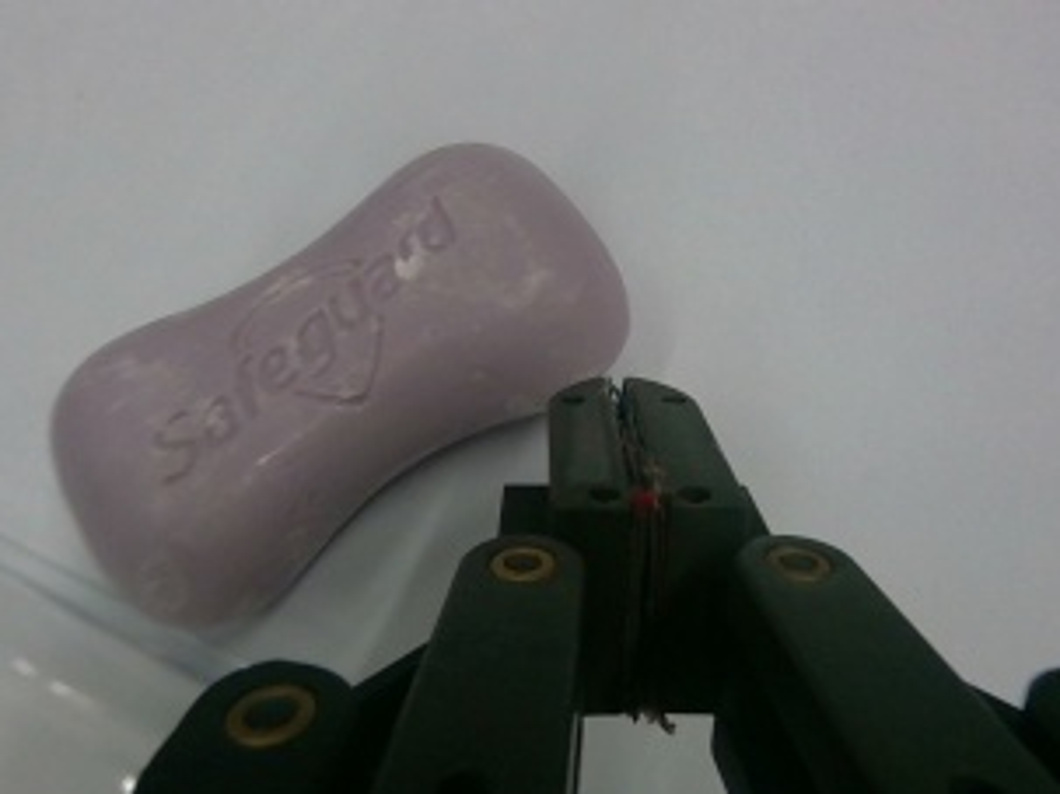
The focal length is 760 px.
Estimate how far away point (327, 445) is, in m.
0.11
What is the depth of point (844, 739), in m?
0.05
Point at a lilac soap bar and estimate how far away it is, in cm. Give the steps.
Position in the image: (239, 421)
Edges: (89, 539), (575, 215)
Apparent span = √((575 − 89)² + (539 − 215)²) = 584 px
Physical span ≈ 9.1 cm
Distance from the camera = focal length × physical span / apparent span = 760 × 9.1 / 584 = 11.8 cm
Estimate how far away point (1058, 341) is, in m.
0.14
